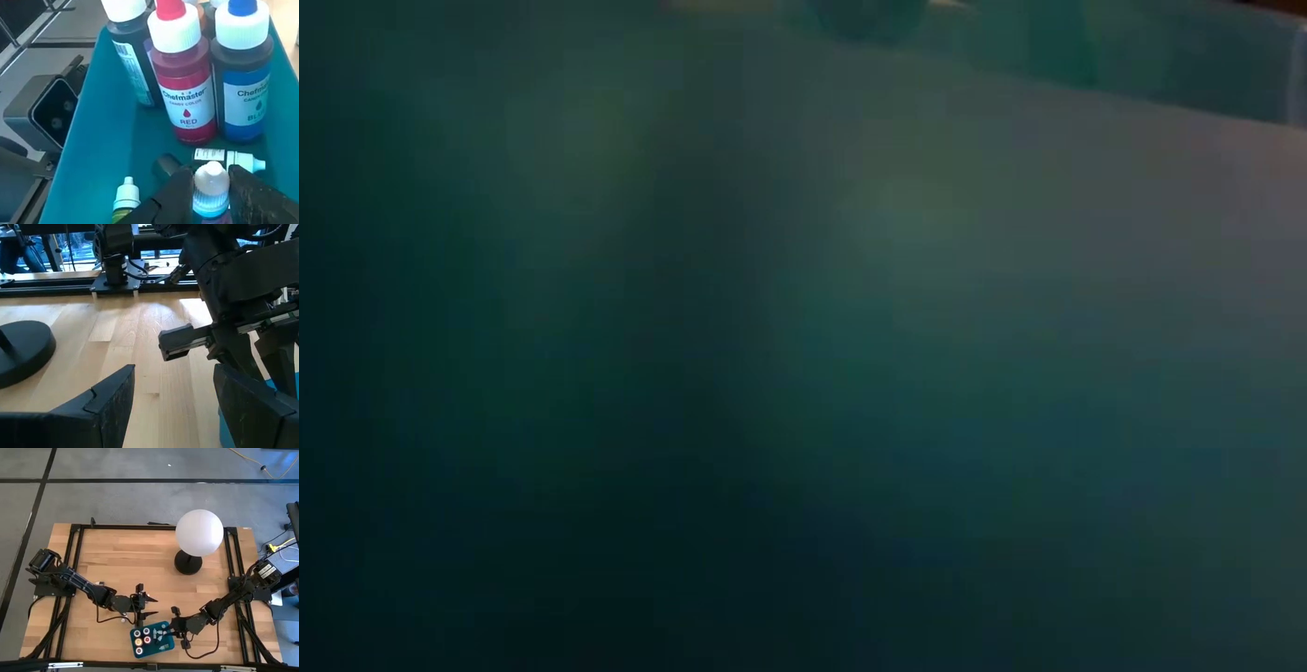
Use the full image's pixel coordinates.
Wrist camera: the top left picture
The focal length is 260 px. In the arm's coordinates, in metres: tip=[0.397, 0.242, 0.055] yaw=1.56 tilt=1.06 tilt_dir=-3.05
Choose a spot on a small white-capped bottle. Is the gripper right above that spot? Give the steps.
Small white-capped bottle: at (210, 191)
Spot straight below the gripper: (212, 179)
Error right in the picture: about -0.001 m
Error up in the picture: about -0.009 m
Picture right, in the arm's axes = (cos(yaw), sin(yaw)) = (cos(1.56), sin(1.56)) = (0.011, 1.000)
Picture up, in the arm's axes = (-sin(yaw), cos(yaw)) = (-1.000, 0.011)
Move = error right * picture right + error up * picture up = -0.001 * (0.011, 1.000) + (-0.009) * (-1.000, 0.011) = (0.009, -0.001) m
Goal = tip + move = (0.397, 0.242) + (0.009, -0.001) = (0.406, 0.241) m
Distance to move = sqrt(0.009^2 + (-0.001)^2) = 0.009 m
Lined up (within 0.02 m)? 0.009 < 0.02, so yes
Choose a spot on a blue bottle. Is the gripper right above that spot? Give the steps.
Blue bottle: at (243, 69)
Spot straight below the gripper: (212, 179)
Error right in the picture: about 0.021 m
Error up in the picture: about 0.059 m
Picture right, in the arm's axes = (cos(yaw), sin(yaw)) = (cos(1.56), sin(1.56)) = (0.011, 1.000)
Picture up, in the arm's axes = (-sin(yaw), cos(yaw)) = (-1.000, 0.011)
Move = error right * picture right + error up * picture up = 0.021 * (0.011, 1.000) + 0.059 * (-1.000, 0.011) = (-0.059, 0.022) m
Goal = tip + move = (0.397, 0.242) + (-0.059, 0.022) = (0.338, 0.264) m
Distance to move = sqrt((-0.059)^2 + 0.022^2) = 0.063 m
Lined up (within 0.02 m)? 0.063 >= 0.02, so no
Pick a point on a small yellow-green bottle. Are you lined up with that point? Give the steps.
Small yellow-green bottle: at (126, 194)
Spot straight below the gripper: (212, 179)
Error right in the picture: about -0.059 m
Error up in the picture: about 0.020 m (measured in the arm's xy plane; from this camera angle, the point appears below the landing spot)
Picture right, in the arm's axes = (cos(yaw), sin(yaw)) = (cos(1.56), sin(1.56)) = (0.011, 1.000)
Picture up, in the arm's axes = (-sin(yaw), cos(yaw)) = (-1.000, 0.011)
Move = error right * picture right + error up * picture up = -0.059 * (0.011, 1.000) + 0.020 * (-1.000, 0.011) = (-0.021, -0.059) m
Goal = tip + move = (0.397, 0.242) + (-0.021, -0.059) = (0.376, 0.183) m
Distance to move = sqrt((-0.021)^2 + (-0.059)^2) = 0.063 m
Lined up (within 0.02 m)? 0.063 >= 0.02, so no
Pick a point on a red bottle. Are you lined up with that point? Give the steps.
Red bottle: at (183, 72)
Spot straight below the gripper: (212, 179)
Error right in the picture: about -0.012 m
Error up in the picture: about 0.063 m
Picture right, in the arm's axes = (cos(yaw), sin(yaw)) = (cos(1.56), sin(1.56)) = (0.011, 1.000)
Picture up, in the arm's axes = (-sin(yaw), cos(yaw)) = (-1.000, 0.011)
Move = error right * picture right + error up * picture up = -0.012 * (0.011, 1.000) + 0.063 * (-1.000, 0.011) = (-0.063, -0.011) m
Goal = tip + move = (0.397, 0.242) + (-0.063, -0.011) = (0.334, 0.231) m
Distance to move = sqrt((-0.063)^2 + (-0.011)^2) = 0.064 m
Lined up (within 0.02 m)? 0.064 >= 0.02, so no
